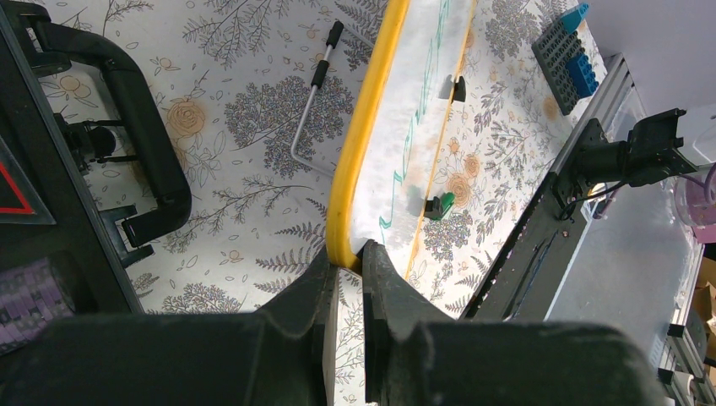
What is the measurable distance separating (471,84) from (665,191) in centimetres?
65.8

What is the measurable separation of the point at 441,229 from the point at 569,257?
28.5 centimetres

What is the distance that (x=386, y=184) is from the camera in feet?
0.523

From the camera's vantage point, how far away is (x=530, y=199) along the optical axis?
20.88 inches

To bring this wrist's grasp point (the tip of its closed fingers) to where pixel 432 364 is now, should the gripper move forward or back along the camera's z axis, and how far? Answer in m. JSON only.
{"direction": "back", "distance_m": 0.114}

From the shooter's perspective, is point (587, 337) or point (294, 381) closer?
point (587, 337)

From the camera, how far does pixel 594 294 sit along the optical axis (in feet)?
2.004

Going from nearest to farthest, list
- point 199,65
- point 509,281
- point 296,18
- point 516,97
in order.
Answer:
1. point 199,65
2. point 296,18
3. point 509,281
4. point 516,97

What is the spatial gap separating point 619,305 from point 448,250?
0.452 m

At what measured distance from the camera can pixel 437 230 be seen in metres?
0.425

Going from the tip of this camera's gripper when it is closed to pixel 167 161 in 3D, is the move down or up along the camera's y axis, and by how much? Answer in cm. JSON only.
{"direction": "up", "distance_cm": 5.1}

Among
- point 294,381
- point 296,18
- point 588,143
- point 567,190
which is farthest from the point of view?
point 588,143

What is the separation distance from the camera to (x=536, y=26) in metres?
0.570

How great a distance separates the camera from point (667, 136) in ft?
1.568

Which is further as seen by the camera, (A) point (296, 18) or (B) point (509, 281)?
(B) point (509, 281)

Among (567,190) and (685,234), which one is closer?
(567,190)

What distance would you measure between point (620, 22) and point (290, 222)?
0.786 metres

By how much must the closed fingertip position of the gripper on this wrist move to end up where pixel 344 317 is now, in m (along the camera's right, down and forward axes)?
(-0.012, 0.088, 0.201)

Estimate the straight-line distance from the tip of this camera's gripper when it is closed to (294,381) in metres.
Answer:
0.097

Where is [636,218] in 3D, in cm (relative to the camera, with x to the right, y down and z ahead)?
(55.5, 2.4, 72.0)

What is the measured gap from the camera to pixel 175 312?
27.2 cm

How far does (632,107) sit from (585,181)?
0.305m

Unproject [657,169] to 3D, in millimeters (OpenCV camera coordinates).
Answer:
(408, -51, 491)

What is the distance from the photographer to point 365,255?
4.93 inches

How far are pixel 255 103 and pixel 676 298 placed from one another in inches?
39.10

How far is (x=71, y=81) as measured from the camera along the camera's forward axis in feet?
0.805

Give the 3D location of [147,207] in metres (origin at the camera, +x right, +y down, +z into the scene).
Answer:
(-0.157, 0.001, 0.266)
